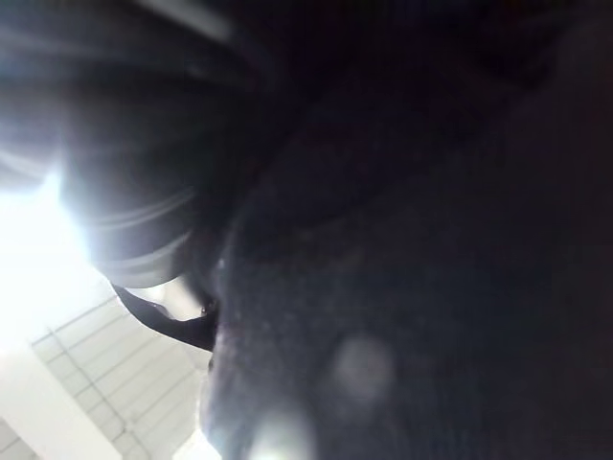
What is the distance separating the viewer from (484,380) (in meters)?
0.04

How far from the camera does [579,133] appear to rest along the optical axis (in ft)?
0.17

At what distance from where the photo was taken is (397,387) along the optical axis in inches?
1.73

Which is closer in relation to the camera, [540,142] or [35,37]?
[35,37]

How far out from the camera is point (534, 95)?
0.197 feet

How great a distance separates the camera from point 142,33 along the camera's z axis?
0.04m

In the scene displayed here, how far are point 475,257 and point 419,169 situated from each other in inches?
0.78

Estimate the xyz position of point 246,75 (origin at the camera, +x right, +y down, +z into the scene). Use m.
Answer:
(-0.008, -0.026, 0.046)

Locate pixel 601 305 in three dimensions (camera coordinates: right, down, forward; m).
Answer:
(0.042, 0.009, 0.039)

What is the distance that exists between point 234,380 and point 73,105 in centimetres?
5.0

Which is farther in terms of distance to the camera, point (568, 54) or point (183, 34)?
point (568, 54)

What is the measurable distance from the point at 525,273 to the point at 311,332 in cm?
3.6

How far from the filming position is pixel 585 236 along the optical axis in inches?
1.74

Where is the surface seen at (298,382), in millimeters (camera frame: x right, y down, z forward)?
(0, 24, 50)

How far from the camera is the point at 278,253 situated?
2.27 inches

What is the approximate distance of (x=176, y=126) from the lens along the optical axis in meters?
0.04

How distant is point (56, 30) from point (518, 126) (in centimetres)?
7.5

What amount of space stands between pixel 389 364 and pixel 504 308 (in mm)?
19

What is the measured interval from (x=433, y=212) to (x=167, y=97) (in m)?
0.05

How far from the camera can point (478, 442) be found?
0.123 feet
